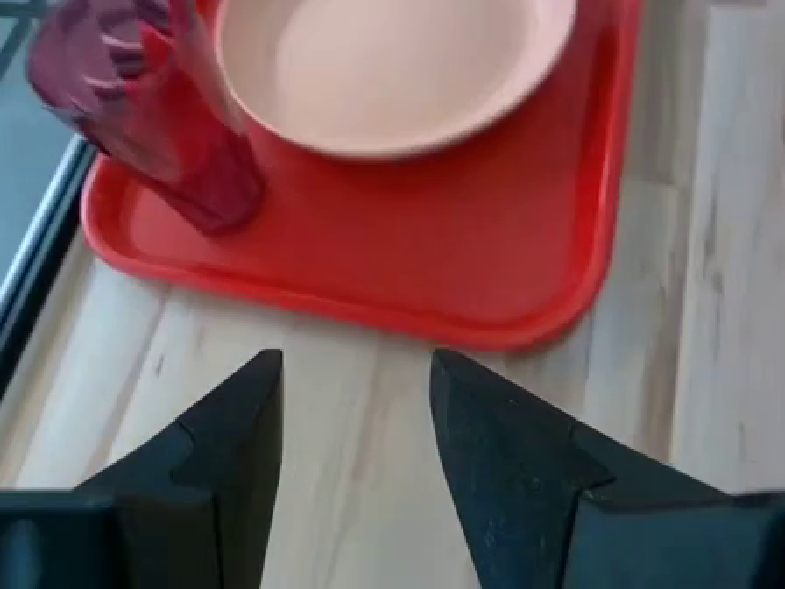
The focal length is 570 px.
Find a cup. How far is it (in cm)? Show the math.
Position in the image: (91, 60)
Edges: (60, 1), (255, 159)
Size in the image = sqrt((255 - 60)^2 + (159 - 1)^2) = 251 px
True size ≈ 13.4 cm
Distance = focal length * true size / size in the image = 570 * 13.4 / 251 = 30.4 cm
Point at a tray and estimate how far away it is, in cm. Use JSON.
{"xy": [445, 246], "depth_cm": 36.1}
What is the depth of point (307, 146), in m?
0.38
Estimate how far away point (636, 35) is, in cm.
36.6
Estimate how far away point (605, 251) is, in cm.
31.7
